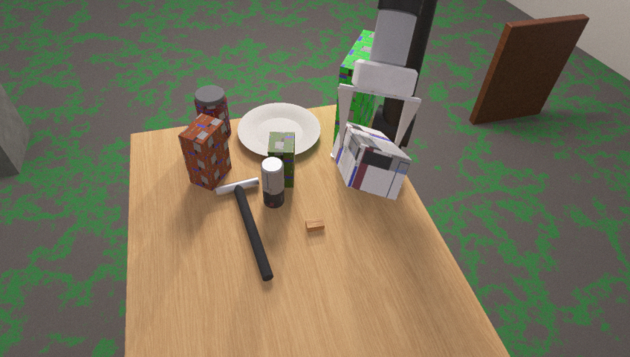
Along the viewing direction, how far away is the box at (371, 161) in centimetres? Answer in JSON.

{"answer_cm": 57.9}

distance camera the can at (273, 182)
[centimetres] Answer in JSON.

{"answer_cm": 98.5}

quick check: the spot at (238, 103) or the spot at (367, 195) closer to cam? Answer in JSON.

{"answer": "spot at (367, 195)"}

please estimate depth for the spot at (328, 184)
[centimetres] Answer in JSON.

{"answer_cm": 112.1}

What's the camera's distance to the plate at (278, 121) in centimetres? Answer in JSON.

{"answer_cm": 128.4}

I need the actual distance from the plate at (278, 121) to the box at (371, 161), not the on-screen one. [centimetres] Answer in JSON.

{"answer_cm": 74.4}

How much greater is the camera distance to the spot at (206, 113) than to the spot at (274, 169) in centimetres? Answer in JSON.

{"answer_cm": 16.4}

